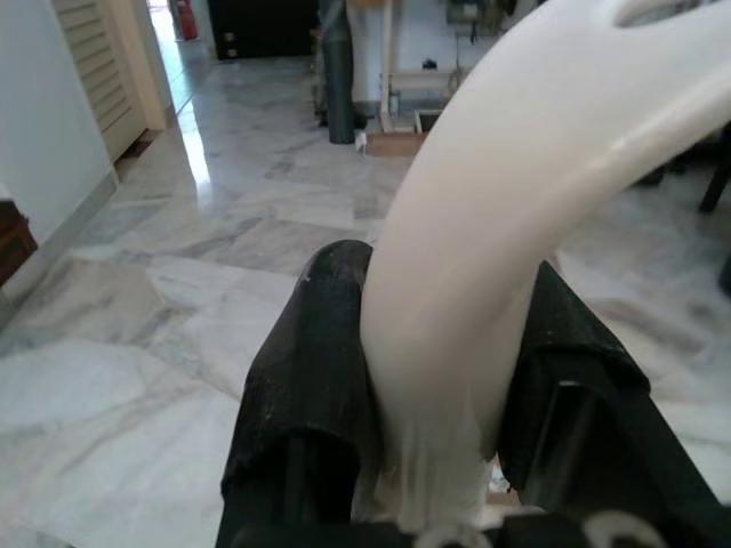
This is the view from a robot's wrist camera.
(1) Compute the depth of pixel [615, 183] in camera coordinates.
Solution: It's about 6.6 cm away.
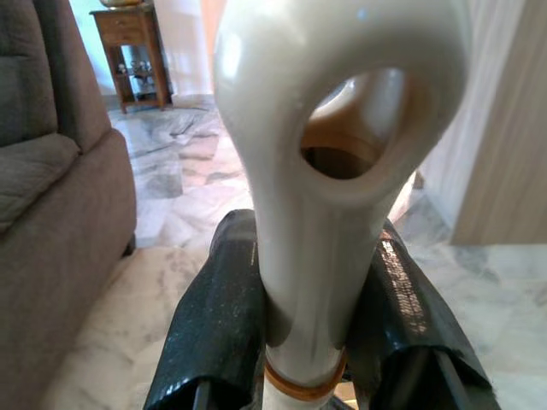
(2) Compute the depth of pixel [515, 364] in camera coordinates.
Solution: It's about 84.7 cm away.
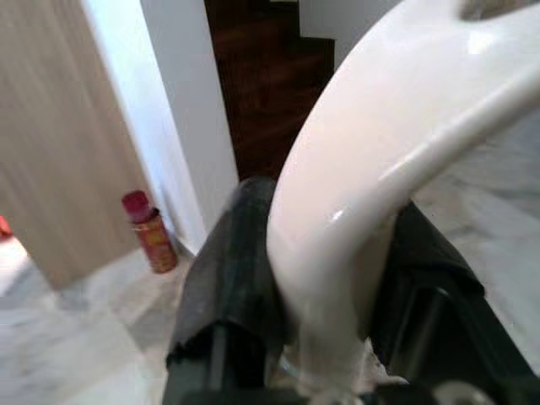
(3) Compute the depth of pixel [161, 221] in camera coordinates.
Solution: It's about 116.6 cm away.
